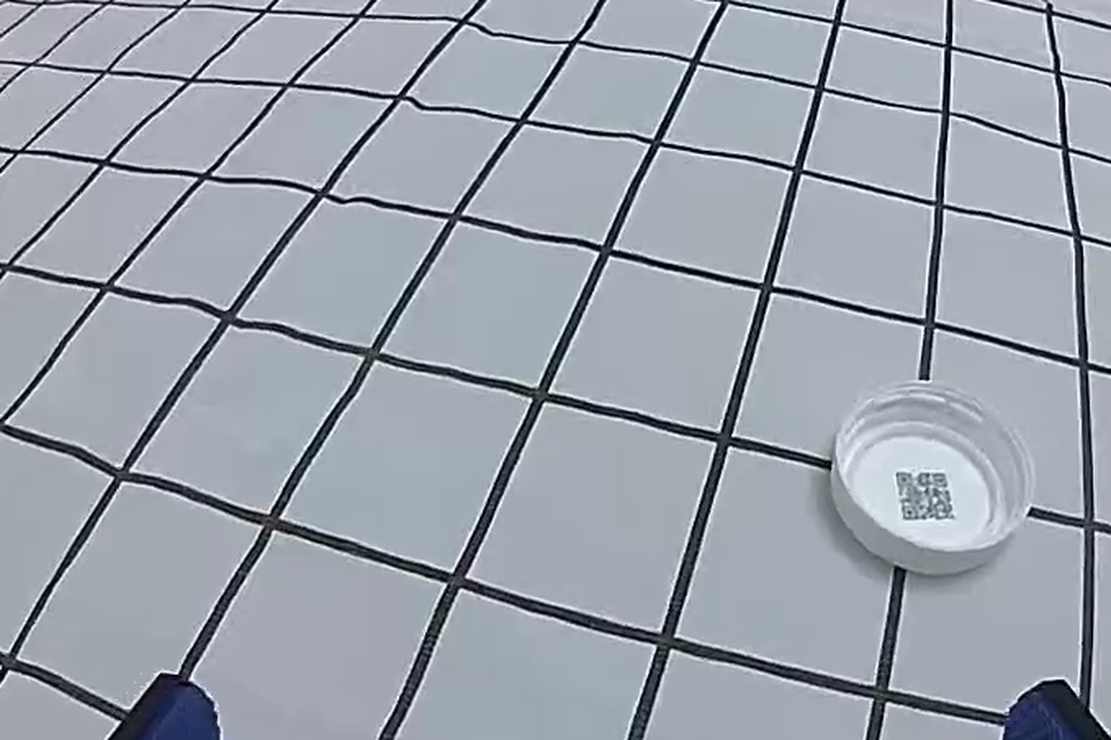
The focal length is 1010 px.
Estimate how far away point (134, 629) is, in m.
0.170
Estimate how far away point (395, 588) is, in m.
0.179
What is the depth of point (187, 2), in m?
0.333
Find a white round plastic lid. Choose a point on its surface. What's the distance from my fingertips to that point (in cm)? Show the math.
Where the fingertips would meet: at (612, 670), depth ≈ 13.1 cm
White round plastic lid: at (935, 475), depth ≈ 19.6 cm
Forward = object depth − fingertip depth = 19.6 − 13.1 = 6.5 cm
Right of the fingertips ≈ 6.5 cm
Down from the fingertips ≈ -2.1 cm
Total distance = √(forward² + right² + down²) = √(6.5² + 6.5² + (-2.1)²) = 9.4 cm
